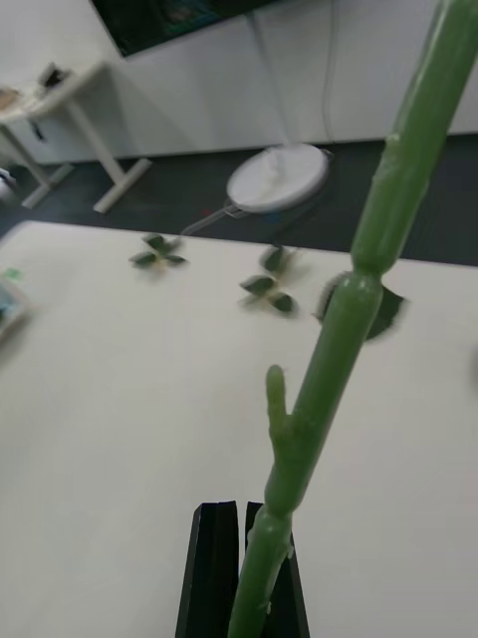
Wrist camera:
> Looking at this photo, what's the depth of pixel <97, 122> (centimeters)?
291.6 centimeters
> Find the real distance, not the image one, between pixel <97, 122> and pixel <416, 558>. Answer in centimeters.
331.3 centimeters
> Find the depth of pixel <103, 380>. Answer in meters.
0.597 meters
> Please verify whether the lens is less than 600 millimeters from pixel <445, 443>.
Yes
